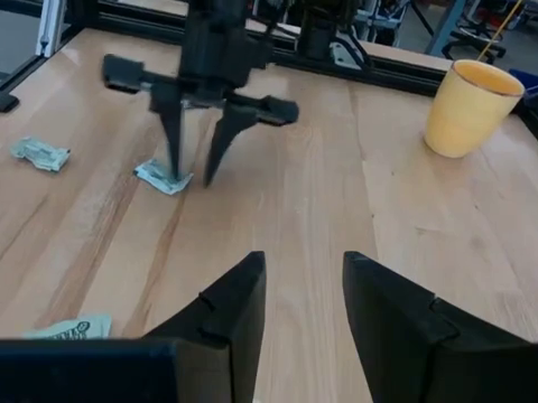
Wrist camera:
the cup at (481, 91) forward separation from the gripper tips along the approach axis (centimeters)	32.8
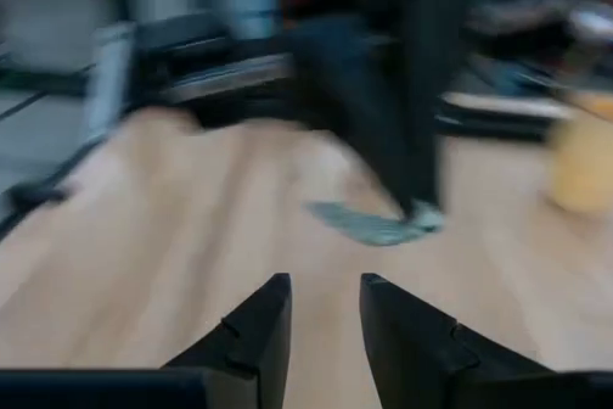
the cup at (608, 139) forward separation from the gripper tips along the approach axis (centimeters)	26.9
